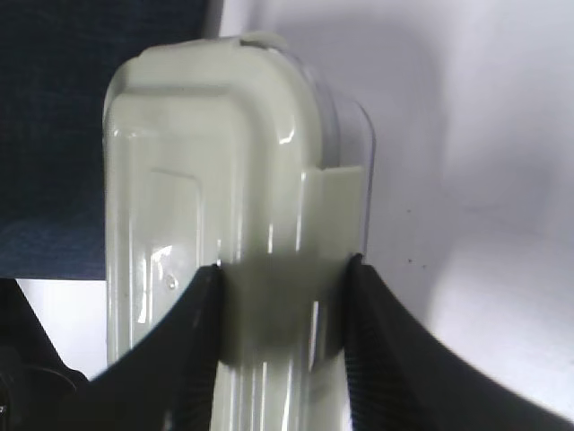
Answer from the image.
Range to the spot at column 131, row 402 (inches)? around 2.4in
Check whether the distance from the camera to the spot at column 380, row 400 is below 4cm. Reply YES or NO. NO
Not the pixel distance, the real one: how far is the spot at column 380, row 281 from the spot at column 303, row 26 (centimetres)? around 10.7cm
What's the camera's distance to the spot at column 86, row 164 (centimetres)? around 19.9cm
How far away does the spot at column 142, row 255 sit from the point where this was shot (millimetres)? around 138mm
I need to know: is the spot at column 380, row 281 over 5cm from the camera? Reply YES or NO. YES
